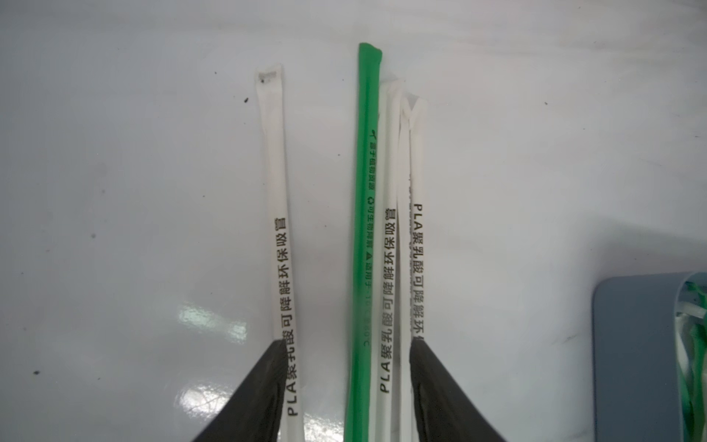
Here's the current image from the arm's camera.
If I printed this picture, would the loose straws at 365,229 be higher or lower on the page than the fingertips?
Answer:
higher
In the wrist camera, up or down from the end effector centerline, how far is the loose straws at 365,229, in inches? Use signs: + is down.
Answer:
-0.8
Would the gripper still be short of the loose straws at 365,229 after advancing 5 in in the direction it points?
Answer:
no
